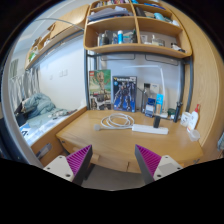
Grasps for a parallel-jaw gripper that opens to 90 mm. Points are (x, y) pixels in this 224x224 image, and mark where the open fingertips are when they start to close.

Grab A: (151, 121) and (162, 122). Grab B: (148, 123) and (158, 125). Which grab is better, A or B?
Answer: A

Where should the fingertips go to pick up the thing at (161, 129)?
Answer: [[152, 121], [161, 122]]

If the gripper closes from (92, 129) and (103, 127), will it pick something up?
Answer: Yes

